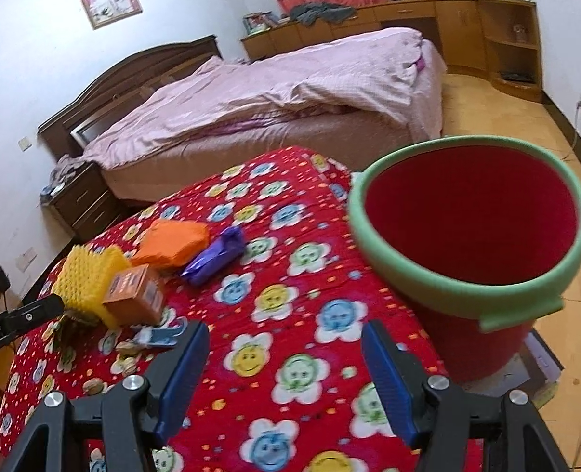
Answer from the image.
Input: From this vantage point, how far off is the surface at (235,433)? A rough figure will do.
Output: 16 cm.
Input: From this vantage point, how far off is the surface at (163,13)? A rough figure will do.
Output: 213 cm.
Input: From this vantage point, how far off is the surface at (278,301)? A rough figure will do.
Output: 24 cm.
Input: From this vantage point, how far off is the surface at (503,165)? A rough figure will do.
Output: 29 cm.
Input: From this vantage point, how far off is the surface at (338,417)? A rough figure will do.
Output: 15 cm.
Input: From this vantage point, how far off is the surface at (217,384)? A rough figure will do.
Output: 20 cm.
